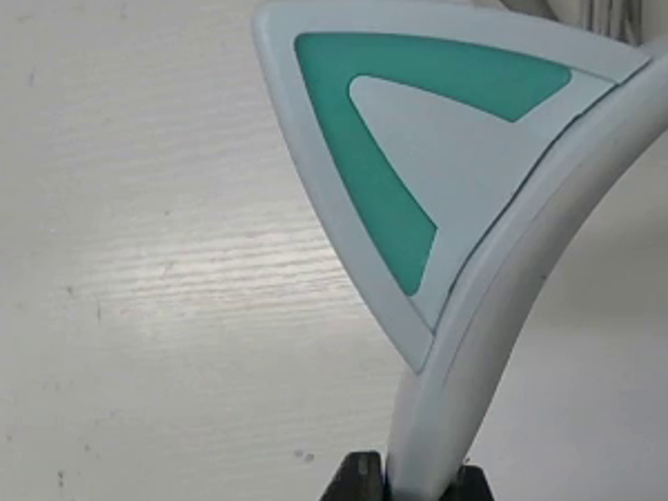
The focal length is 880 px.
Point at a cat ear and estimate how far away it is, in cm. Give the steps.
Pixel: (419, 110)
Edges: (262, 12), (512, 198)
Span in the image = √((512 - 262)² + (198 - 12)²) = 312 px
True span ≈ 4.0 cm
Distance from the camera = focal length × true span / span in the image = 880 × 4.0 / 312 = 11.3 cm
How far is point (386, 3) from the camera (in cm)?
11.3
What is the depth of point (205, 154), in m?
0.391
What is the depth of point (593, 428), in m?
0.392
